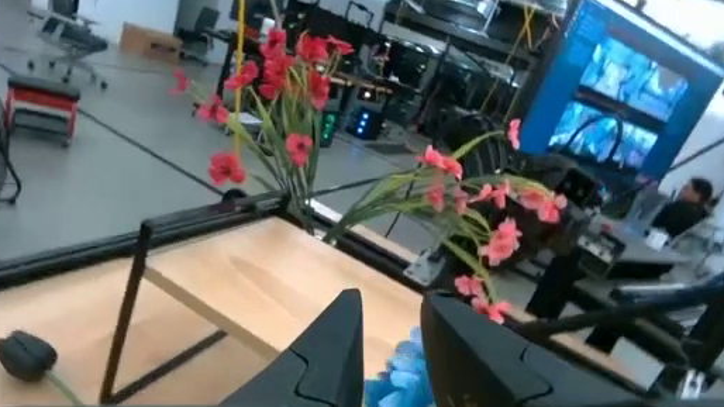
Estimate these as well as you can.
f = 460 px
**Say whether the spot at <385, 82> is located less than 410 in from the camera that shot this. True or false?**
true

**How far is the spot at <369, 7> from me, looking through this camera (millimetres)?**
4742 mm

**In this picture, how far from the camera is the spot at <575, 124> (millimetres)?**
1179 mm

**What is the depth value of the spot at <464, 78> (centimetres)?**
484.2 cm

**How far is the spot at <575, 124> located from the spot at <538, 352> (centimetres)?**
124.0 cm

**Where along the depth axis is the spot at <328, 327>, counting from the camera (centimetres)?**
8.3 cm

